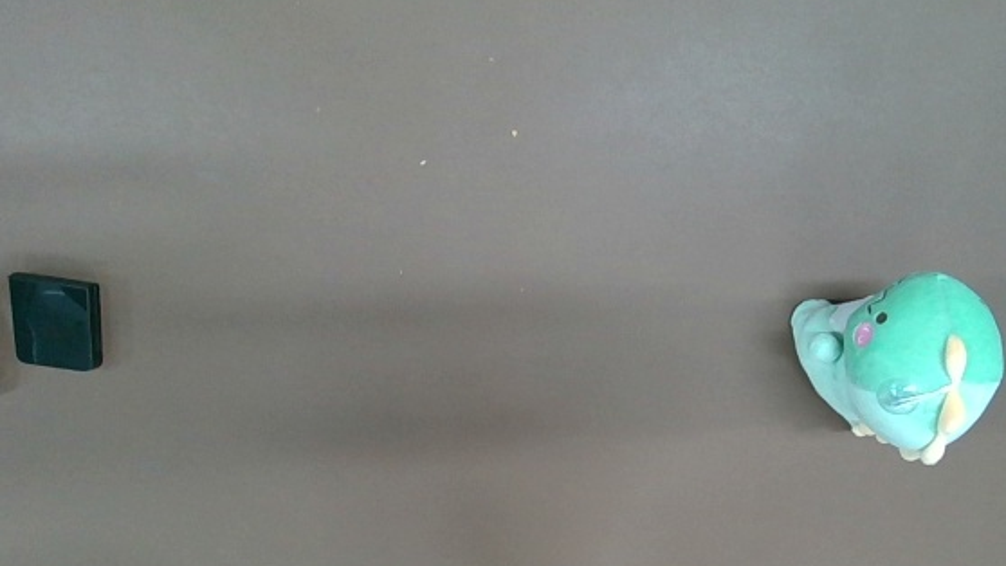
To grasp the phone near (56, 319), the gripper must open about eight centimetres.
